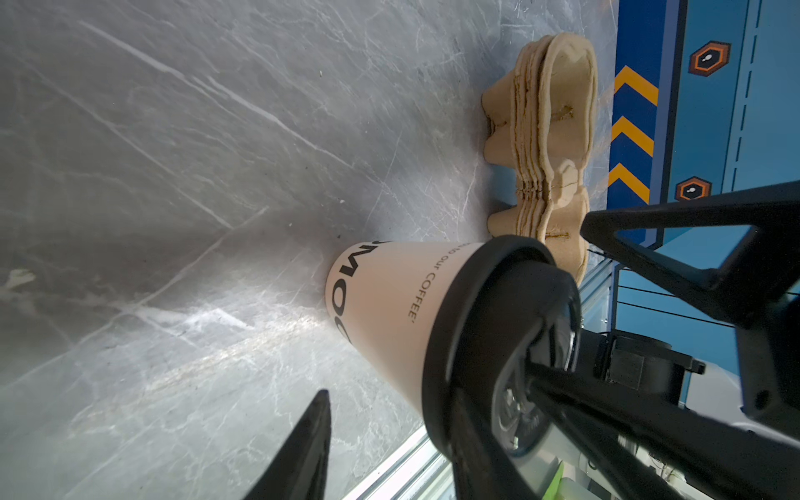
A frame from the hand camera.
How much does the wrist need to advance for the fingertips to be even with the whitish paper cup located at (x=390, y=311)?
around 0.031 metres
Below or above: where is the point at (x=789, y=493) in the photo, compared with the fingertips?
below
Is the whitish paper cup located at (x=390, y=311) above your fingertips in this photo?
yes
